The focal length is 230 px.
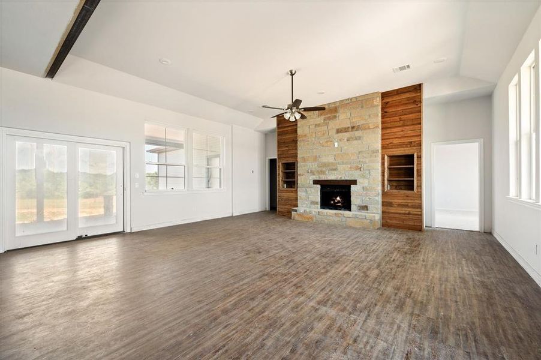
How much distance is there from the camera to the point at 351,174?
643cm

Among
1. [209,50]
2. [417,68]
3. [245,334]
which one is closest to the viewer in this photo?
[245,334]

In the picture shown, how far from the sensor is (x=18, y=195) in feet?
13.8

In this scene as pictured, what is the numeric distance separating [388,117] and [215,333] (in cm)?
610

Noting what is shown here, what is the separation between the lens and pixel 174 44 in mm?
3768

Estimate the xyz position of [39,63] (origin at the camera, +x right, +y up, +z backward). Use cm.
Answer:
(-377, 189, -382)

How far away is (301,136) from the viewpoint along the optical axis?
7449mm

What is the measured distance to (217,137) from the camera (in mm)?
7824

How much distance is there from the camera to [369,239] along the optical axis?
4.79m

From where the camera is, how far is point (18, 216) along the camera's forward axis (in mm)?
4191

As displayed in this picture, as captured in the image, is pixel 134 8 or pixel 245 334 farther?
pixel 134 8

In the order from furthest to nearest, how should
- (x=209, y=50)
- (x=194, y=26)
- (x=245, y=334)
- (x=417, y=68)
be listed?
(x=417, y=68), (x=209, y=50), (x=194, y=26), (x=245, y=334)

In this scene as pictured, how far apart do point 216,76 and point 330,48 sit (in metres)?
2.41

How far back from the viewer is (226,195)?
26.3 ft

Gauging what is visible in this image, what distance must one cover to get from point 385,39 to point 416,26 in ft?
1.42

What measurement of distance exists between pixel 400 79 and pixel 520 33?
2205 mm

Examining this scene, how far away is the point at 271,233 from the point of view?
532cm

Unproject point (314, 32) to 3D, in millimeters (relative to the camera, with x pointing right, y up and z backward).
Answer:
(658, 2208, -3494)

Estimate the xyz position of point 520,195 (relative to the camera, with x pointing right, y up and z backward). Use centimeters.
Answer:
(368, -23, -344)

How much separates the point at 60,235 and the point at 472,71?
8.82 meters

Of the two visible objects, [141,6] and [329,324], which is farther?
[141,6]

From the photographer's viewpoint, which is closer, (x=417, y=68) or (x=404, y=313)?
(x=404, y=313)

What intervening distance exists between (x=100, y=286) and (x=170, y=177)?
4168 mm
